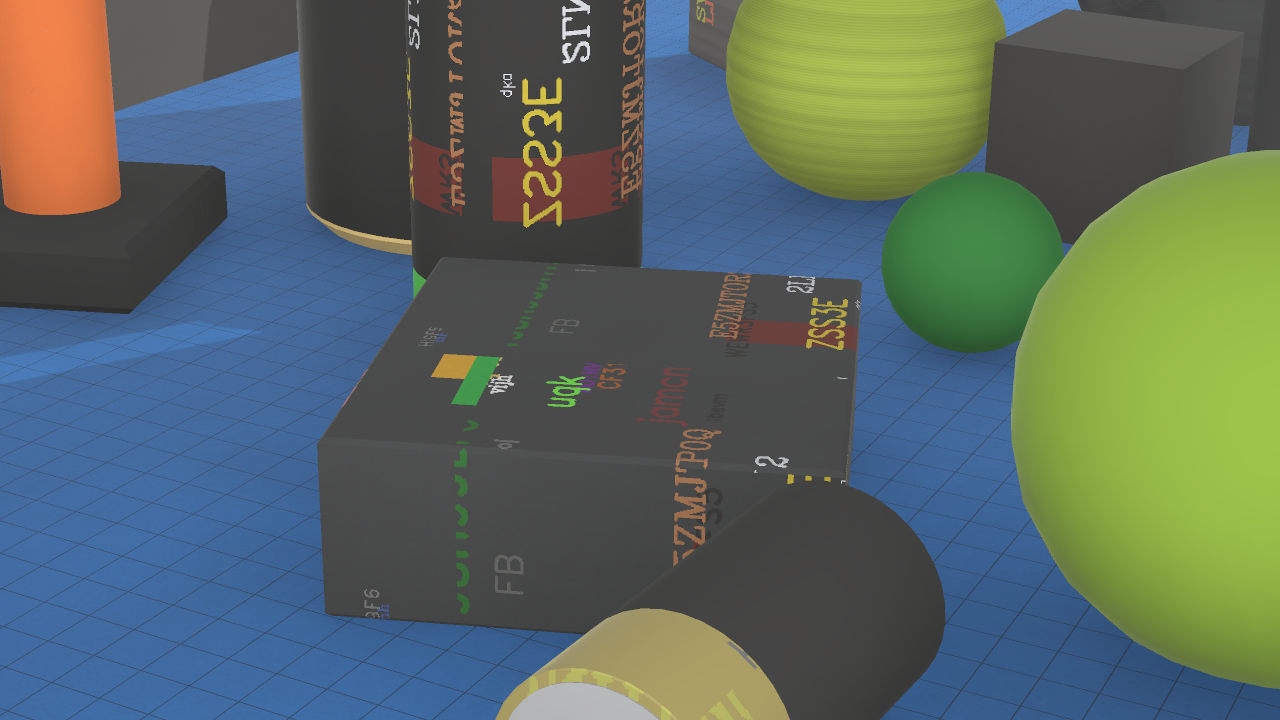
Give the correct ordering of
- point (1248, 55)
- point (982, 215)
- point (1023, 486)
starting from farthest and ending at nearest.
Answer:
point (1248, 55), point (982, 215), point (1023, 486)

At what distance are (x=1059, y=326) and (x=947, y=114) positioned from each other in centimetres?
20.5

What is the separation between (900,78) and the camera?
477mm

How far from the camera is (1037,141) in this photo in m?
0.482

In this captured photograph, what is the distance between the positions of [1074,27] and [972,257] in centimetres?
12.1

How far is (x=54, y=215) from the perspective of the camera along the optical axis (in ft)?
1.466

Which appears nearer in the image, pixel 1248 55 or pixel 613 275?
pixel 613 275

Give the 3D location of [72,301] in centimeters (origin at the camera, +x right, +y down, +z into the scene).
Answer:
(-11.8, -1.2, 43.2)

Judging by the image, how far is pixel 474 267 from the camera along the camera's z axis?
1.229 feet

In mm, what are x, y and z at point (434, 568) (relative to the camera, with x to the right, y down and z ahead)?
(-31, 31, 309)

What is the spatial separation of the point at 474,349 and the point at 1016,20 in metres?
0.418

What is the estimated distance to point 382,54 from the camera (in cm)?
45.2

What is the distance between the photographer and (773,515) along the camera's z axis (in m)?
0.275

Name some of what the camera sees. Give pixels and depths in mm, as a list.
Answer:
- ball (969, 260): 398 mm

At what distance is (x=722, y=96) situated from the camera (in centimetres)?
60.8

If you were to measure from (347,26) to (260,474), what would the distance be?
13.1cm

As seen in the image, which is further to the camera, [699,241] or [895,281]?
[699,241]

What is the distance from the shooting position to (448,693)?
29.5 cm
